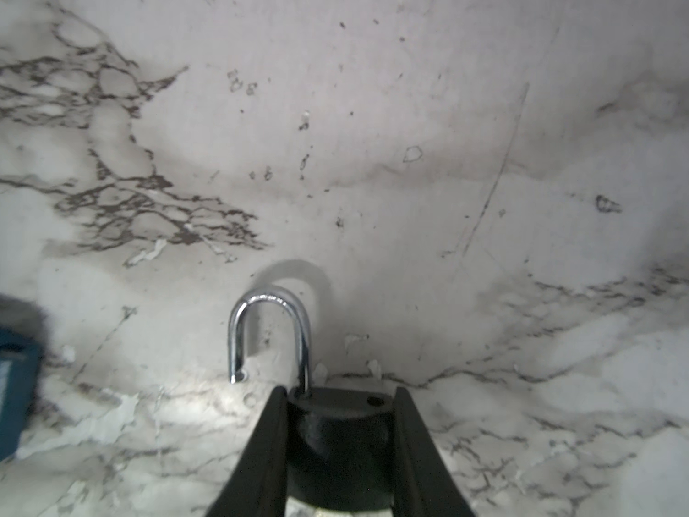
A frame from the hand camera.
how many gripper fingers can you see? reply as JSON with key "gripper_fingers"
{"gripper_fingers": 2}
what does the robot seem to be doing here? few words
gripping an open padlock
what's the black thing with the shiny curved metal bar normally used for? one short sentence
It's used to lock things like gates, lockers or chains.
